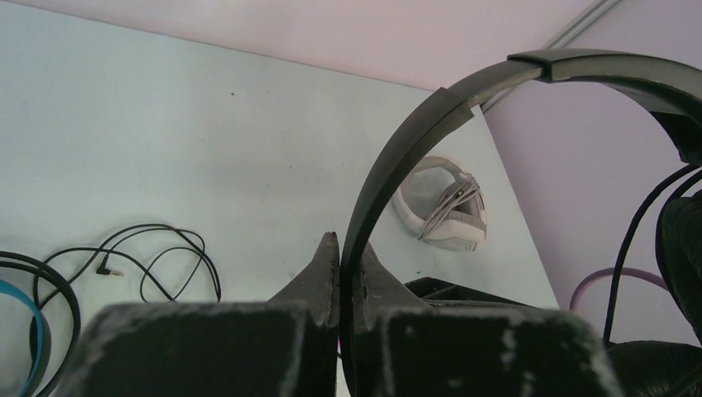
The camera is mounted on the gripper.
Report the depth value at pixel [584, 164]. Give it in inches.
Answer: It's 30.9 inches away.
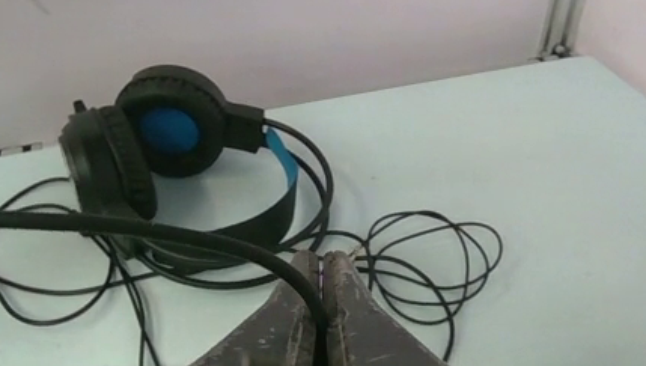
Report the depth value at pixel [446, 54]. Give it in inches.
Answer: It's 31.9 inches away.
